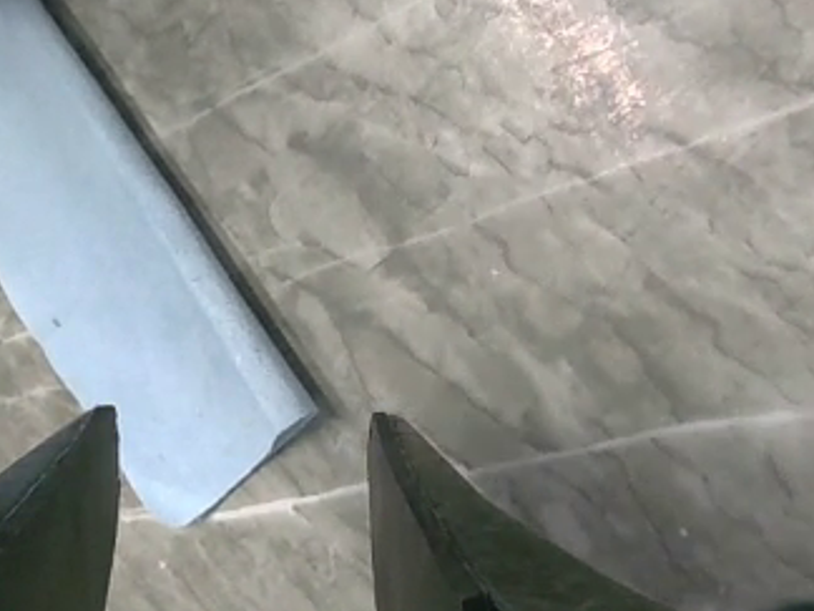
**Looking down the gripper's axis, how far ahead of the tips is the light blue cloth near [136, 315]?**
about 5.3 centimeters

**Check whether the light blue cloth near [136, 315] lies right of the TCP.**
nope

